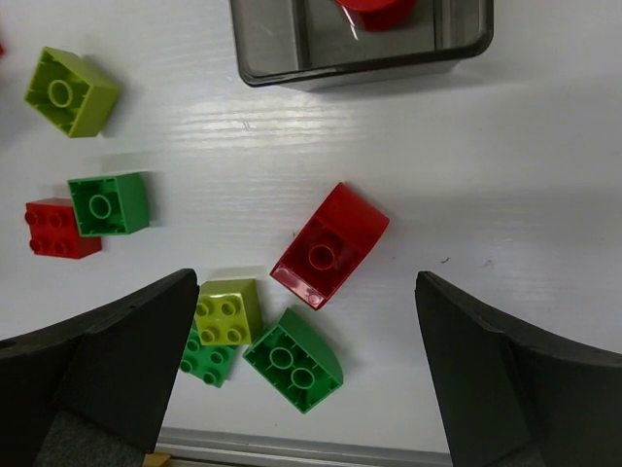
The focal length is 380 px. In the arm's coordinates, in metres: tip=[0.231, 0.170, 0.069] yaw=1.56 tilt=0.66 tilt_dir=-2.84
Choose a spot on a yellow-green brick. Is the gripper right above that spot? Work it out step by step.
Yellow-green brick: at (227, 315)
Spot straight below the gripper: (326, 252)
Offset right in the picture ≈ -0.054 m
Offset up in the picture ≈ -0.039 m
Picture right, in the arm's axes = (cos(yaw), sin(yaw)) = (cos(1.56), sin(1.56)) = (0.011, 1.000)
Picture up, in the arm's axes = (-sin(yaw), cos(yaw)) = (-1.000, 0.011)
Move = offset right × picture right + offset up × picture up = -0.054 × (0.011, 1.000) + (-0.039) × (-1.000, 0.011) = (0.038, -0.054) m
Target = tip + move = (0.231, 0.170) + (0.038, -0.054) = (0.269, 0.116) m
Distance to move = √(0.038² + (-0.054)²) = 0.066 m
Lined up (within 0.02 m)? 0.066 ≥ 0.02, so no
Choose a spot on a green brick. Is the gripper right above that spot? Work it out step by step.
Green brick: at (290, 355)
Spot straight below the gripper: (326, 252)
Offset right in the picture ≈ -0.022 m
Offset up in the picture ≈ -0.063 m
Picture right, in the arm's axes = (cos(yaw), sin(yaw)) = (cos(1.56), sin(1.56)) = (0.011, 1.000)
Picture up, in the arm's axes = (-sin(yaw), cos(yaw)) = (-1.000, 0.011)
Move = offset right × picture right + offset up × picture up = -0.022 × (0.011, 1.000) + (-0.063) × (-1.000, 0.011) = (0.063, -0.023) m
Target = tip + move = (0.231, 0.170) + (0.063, -0.023) = (0.294, 0.147) m
Distance to move = √(0.063² + (-0.023)²) = 0.067 m
Lined up (within 0.02 m)? 0.067 ≥ 0.02, so no
